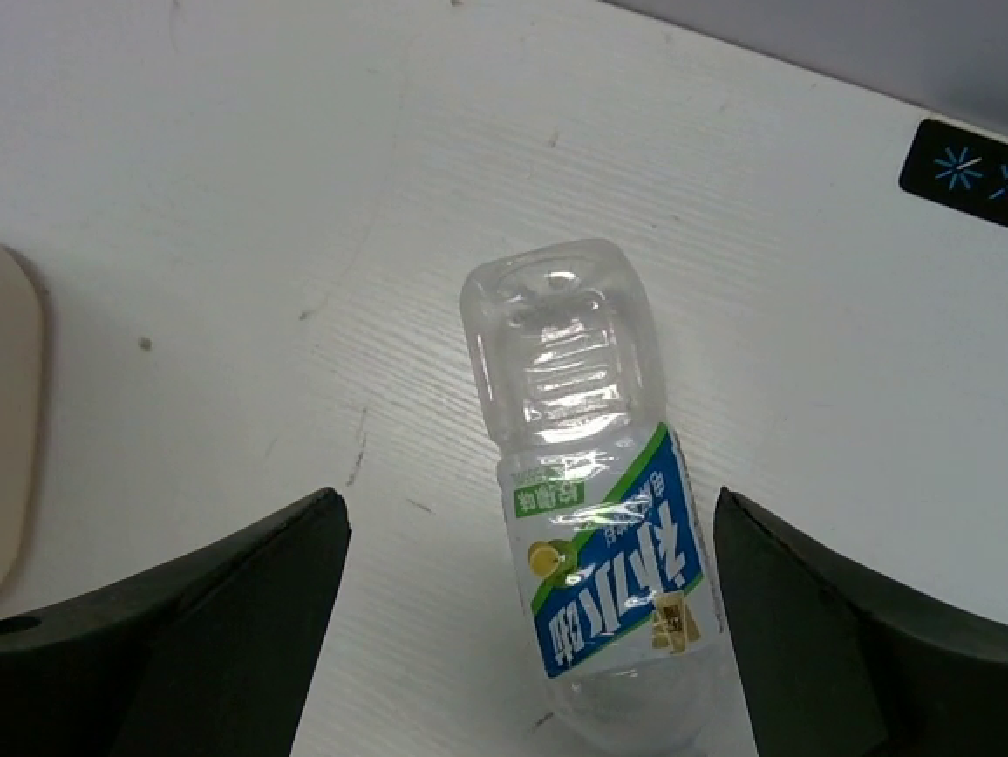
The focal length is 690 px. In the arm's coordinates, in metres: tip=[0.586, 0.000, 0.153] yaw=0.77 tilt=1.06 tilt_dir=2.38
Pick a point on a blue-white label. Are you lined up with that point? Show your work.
Blue-white label: pixel (592, 524)
Spot straight below the gripper: (553, 517)
Error right in the image ≈ 0.011 m
Error up in the image ≈ -0.003 m
Image right, in the arm's axes = (cos(yaw), sin(yaw)) = (cos(0.77), sin(0.77)) = (0.718, 0.696)
Image up, in the arm's axes = (-sin(yaw), cos(yaw)) = (-0.696, 0.718)
Move = error right × image right + error up × image up = 0.011 × (0.718, 0.696) + (-0.003) × (-0.696, 0.718) = (0.010, 0.006) m
New position = tip + move = (0.586, 0.000) + (0.010, 0.006) = (0.596, 0.006) m
Length of the move = √(0.010² + 0.006²) = 0.012 m
Lined up (within 0.02 m)? 0.012 < 0.02, so yes
